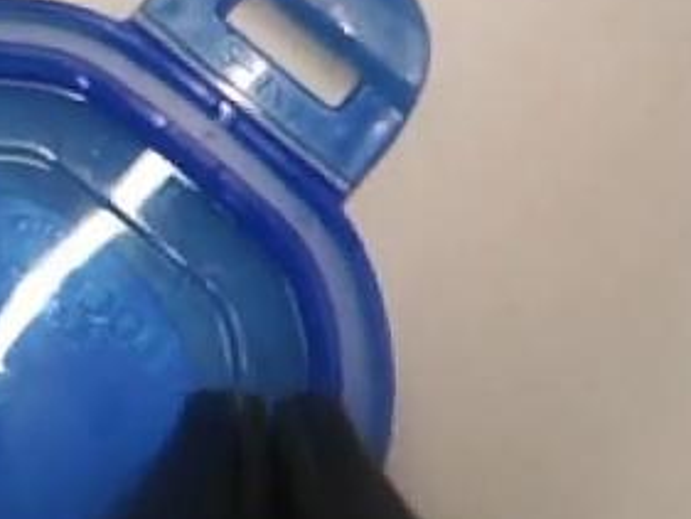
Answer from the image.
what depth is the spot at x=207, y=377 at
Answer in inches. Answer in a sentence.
Measured from the camera, the spot at x=207, y=377 is 5.0 inches away.
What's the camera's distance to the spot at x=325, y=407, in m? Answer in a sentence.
Relative to the camera, the spot at x=325, y=407 sits at a depth of 0.113 metres.
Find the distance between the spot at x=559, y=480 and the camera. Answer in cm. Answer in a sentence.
The z-distance from the camera to the spot at x=559, y=480 is 13.6 centimetres.
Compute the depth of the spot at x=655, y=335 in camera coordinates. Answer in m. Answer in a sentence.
The camera is separated from the spot at x=655, y=335 by 0.140 metres.
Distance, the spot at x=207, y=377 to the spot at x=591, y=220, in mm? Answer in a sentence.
The actual distance between the spot at x=207, y=377 and the spot at x=591, y=220 is close to 48 millimetres.
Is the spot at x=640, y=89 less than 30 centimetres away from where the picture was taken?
yes
